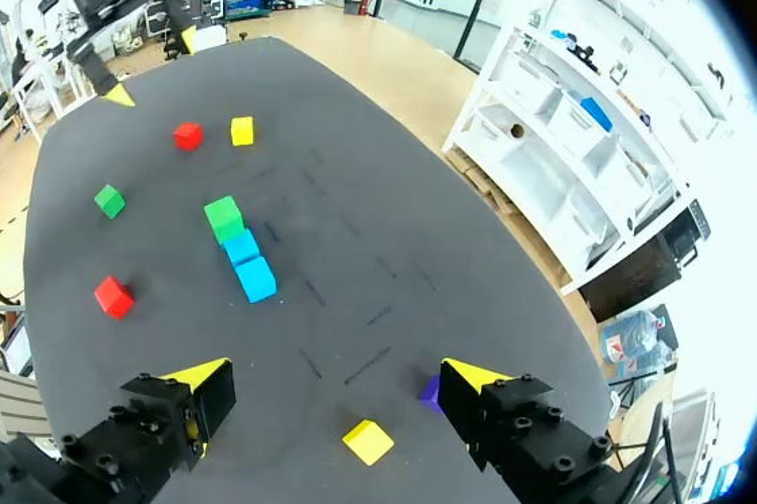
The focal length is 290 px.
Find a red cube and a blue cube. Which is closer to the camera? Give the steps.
Red cube: at (114, 299), depth: about 21.7 cm
Blue cube: at (254, 273), depth: about 25.9 cm
Compare the depths: 21.7 < 25.9
Closer to the camera: red cube
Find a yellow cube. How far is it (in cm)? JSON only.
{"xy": [367, 441], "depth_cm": 20.4}
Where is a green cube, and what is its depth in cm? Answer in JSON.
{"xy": [222, 212], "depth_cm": 24.9}
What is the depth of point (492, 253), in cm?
35.4
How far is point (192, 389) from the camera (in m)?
0.074
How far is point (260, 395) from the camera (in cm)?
23.6
